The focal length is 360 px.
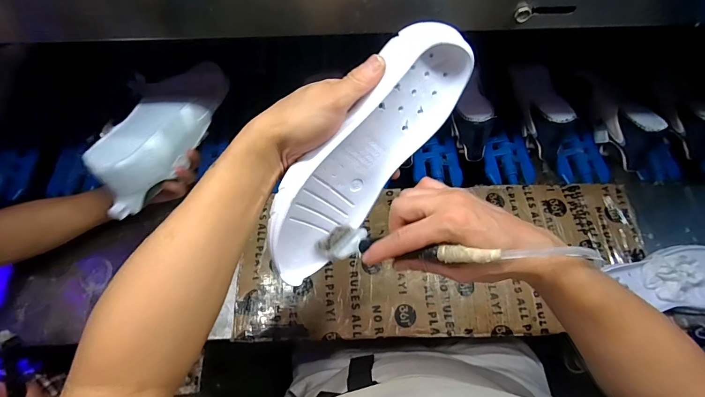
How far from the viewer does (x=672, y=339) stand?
30.6 centimetres

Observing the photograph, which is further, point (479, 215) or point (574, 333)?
point (574, 333)

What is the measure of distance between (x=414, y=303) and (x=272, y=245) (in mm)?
305

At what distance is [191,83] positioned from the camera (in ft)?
2.011

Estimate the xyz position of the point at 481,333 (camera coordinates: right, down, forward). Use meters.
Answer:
(0.196, 0.206, 0.551)

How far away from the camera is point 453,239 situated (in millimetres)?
292

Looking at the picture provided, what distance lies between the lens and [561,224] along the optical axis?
0.614 metres

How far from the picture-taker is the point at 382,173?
36.8 cm

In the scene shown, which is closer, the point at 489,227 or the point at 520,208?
the point at 489,227

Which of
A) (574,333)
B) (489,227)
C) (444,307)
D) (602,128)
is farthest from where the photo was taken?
(602,128)

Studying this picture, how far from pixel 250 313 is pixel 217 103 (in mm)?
342

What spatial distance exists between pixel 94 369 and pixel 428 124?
33.7 centimetres

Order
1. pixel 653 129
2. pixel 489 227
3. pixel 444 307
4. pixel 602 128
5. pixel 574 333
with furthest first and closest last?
pixel 602 128
pixel 653 129
pixel 444 307
pixel 574 333
pixel 489 227

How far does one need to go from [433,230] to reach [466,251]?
30 mm

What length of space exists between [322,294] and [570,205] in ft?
1.491

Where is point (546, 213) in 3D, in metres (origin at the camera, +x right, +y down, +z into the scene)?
(0.336, 0.026, 0.626)

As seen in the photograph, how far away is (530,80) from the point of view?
0.769 meters

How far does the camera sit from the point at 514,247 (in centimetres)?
30.3

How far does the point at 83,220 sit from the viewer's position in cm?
53.6

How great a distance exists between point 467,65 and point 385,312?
0.375 metres

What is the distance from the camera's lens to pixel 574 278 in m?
0.304

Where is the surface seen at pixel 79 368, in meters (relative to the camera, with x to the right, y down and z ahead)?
(-0.195, 0.122, 0.260)
